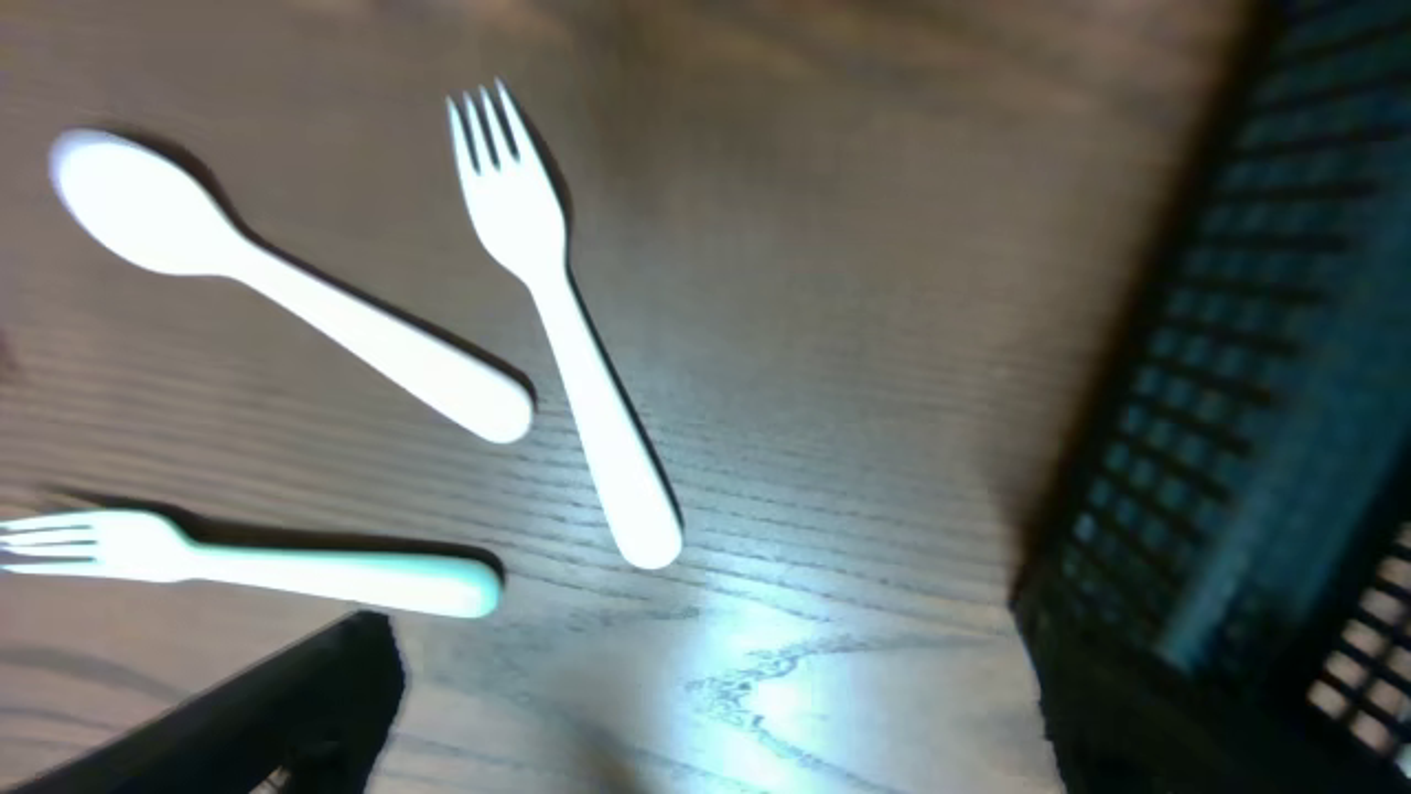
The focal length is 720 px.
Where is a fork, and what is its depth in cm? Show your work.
Position in the image: (512, 199)
Edges: (465, 93), (664, 564)
Span in the image = sqrt((664 - 465)^2 + (564 - 93)^2) = 511 px
Real span ≈ 16.3 cm
Depth = focal length * real span / span in the image = 720 * 16.3 / 511 = 23.0 cm
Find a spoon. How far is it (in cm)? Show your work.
Position in the image: (139, 201)
Edges: (52, 150), (510, 440)
Span in the image = sqrt((510 - 52)^2 + (440 - 150)^2) = 542 px
Real span ≈ 16.1 cm
Depth = focal length * real span / span in the image = 720 * 16.1 / 542 = 21.4 cm
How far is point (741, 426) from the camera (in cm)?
24.0
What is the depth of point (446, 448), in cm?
24.1
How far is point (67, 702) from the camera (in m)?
0.263
